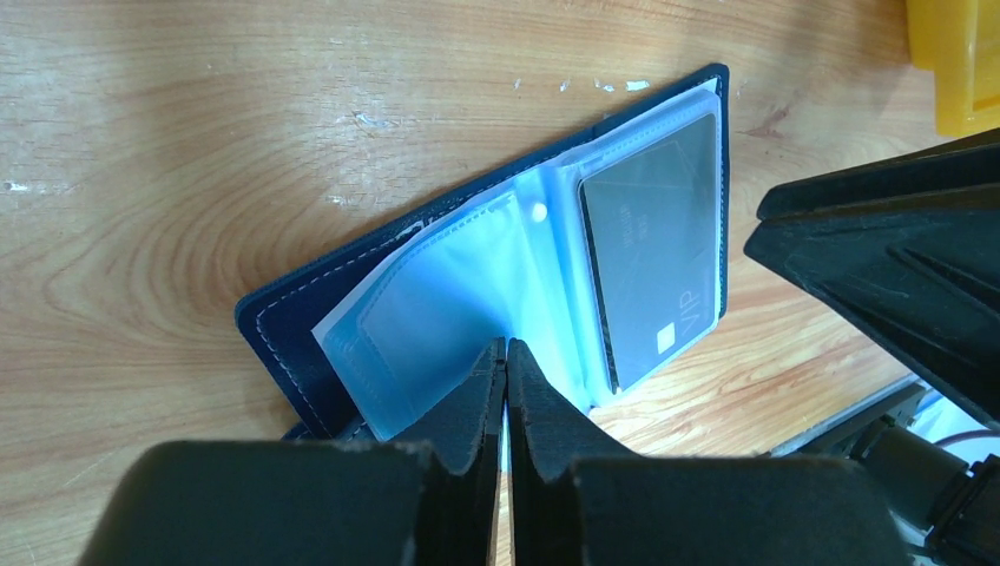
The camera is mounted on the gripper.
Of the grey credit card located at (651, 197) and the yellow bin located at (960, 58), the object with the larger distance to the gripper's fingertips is the yellow bin.
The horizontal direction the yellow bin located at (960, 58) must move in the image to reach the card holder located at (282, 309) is left.
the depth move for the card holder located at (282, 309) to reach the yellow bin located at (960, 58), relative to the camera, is farther
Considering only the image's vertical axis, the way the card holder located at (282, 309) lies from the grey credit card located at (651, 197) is down.
